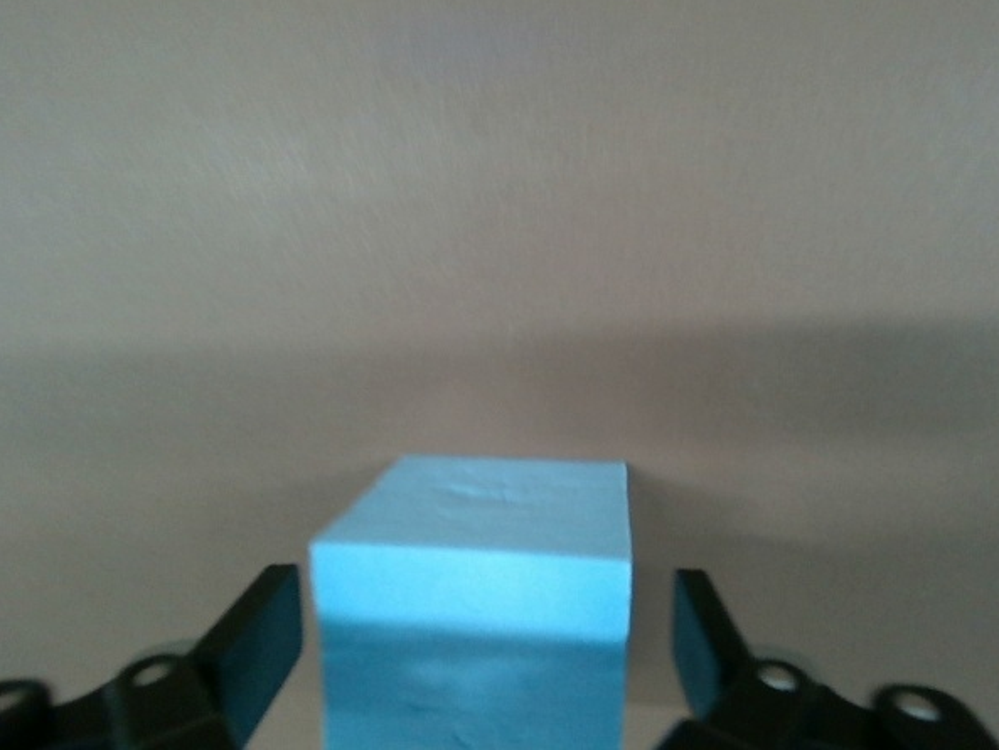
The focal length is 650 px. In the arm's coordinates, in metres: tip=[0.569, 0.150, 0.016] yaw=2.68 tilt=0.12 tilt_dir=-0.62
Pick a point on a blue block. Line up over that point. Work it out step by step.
Blue block: at (470, 582)
Going straight down, the gripper lands at: (493, 585)
Error right in the image ≈ 0.003 m
Error up in the image ≈ 0.019 m
Image right, in the arm's axes = (cos(yaw), sin(yaw)) = (cos(2.68), sin(2.68)) = (-0.895, 0.445)
Image up, in the arm's axes = (-sin(yaw), cos(yaw)) = (-0.445, -0.895)
Move = error right × image right + error up × image up = 0.003 × (-0.895, 0.445) + 0.019 × (-0.445, -0.895) = (-0.011, -0.016) m
Target = tip + move = (0.569, 0.150) + (-0.011, -0.016) = (0.558, 0.134) m
Distance to move = √((-0.011)² + (-0.016)²) = 0.019 m
Lined up before the move (within 0.02 m)? 0.019 < 0.02, so yes
